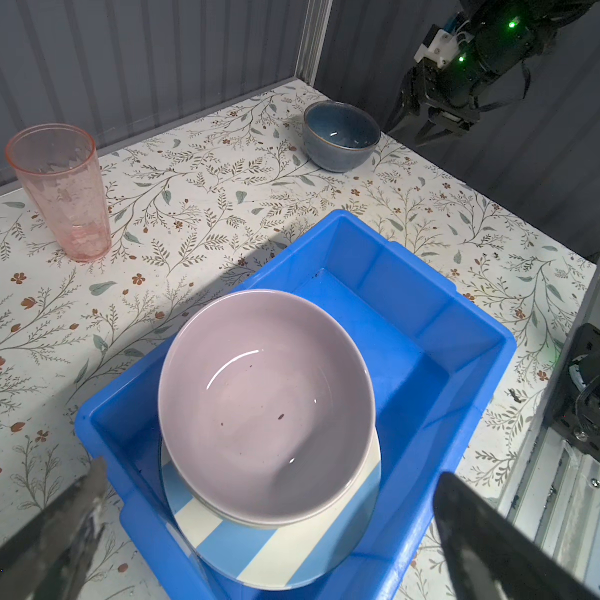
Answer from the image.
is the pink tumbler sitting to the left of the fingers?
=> yes
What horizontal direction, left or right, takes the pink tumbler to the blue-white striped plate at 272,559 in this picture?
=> right
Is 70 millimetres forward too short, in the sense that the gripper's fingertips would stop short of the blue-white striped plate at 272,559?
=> yes
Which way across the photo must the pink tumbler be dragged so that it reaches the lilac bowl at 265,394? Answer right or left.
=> right
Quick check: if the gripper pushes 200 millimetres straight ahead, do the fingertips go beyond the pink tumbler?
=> no
